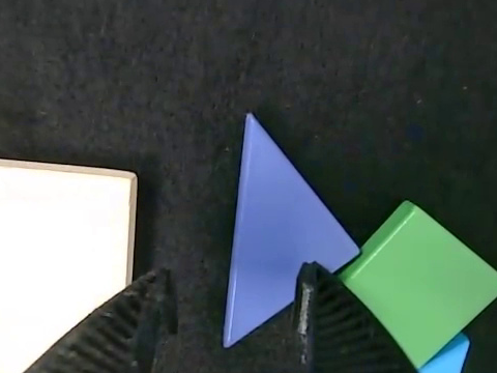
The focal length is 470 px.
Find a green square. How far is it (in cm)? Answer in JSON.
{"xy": [422, 279], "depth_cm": 12.7}
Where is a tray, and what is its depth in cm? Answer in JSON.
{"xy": [4, 259], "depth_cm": 13.8}
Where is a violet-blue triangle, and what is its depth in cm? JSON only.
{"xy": [279, 227], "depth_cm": 12.4}
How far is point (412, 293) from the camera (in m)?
0.128
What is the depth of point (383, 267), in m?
0.127
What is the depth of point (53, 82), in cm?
12.5
